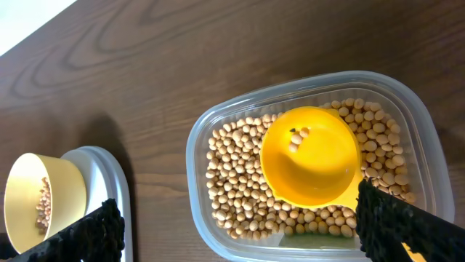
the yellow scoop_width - 6.4 cm
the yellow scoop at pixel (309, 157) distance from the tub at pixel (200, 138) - 8.6 cm
